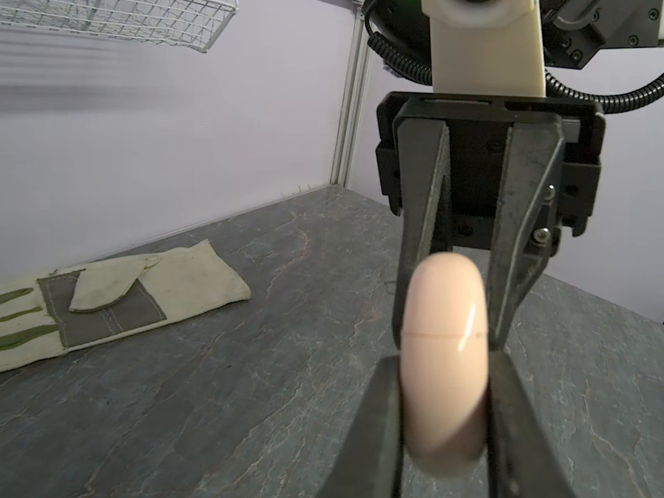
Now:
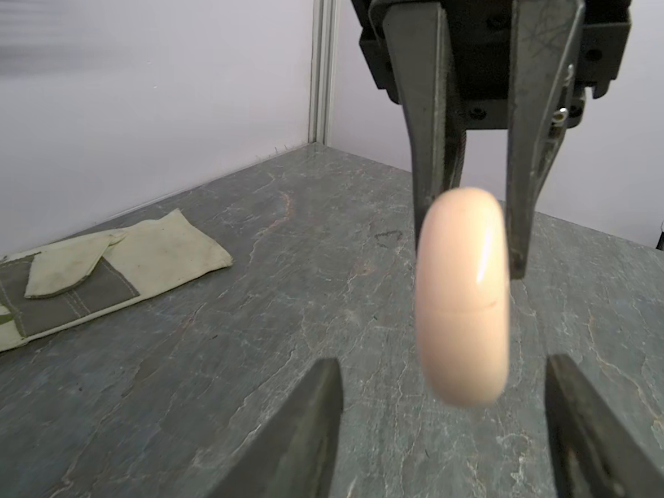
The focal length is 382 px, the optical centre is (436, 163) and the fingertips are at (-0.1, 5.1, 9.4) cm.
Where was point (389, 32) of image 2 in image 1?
[401, 137]
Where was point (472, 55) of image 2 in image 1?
[469, 170]
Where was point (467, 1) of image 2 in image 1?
[471, 125]
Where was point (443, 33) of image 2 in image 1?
[445, 144]
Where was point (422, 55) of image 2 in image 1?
[425, 159]
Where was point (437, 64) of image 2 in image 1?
[436, 168]
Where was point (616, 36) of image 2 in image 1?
[589, 175]
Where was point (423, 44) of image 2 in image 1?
[427, 150]
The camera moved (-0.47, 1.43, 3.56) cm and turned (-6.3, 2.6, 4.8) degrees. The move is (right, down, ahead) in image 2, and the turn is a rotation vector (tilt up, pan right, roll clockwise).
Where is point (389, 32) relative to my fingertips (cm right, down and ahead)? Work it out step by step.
Match in image 1: (401, 137)
Lens distortion: small, but non-square pixels can throw off triangulation
Depth ≈ 12.4 cm
Right of the camera ≈ -1.5 cm
Down from the camera ≈ -4.0 cm
From the fingertips = (right, down, depth) − fingertips = (-1.5, -4.0, 12.4) − (-0.1, 5.1, 9.4) = (-1.4, -9.1, 3.0) cm
Is that point where the fingertips would close? no
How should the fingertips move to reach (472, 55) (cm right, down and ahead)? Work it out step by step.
Match in image 1: (469, 170)
Lens distortion: small, but non-square pixels can throw off triangulation
Depth ≈ 14.5 cm
Right of the camera ≈ 1.4 cm
Down from the camera ≈ -3.8 cm
From the fingertips = (right, down, depth) − fingertips = (1.4, -3.8, 14.5) − (-0.1, 5.1, 9.4) = (1.5, -8.9, 5.1) cm
Is that point where the fingertips would close? no
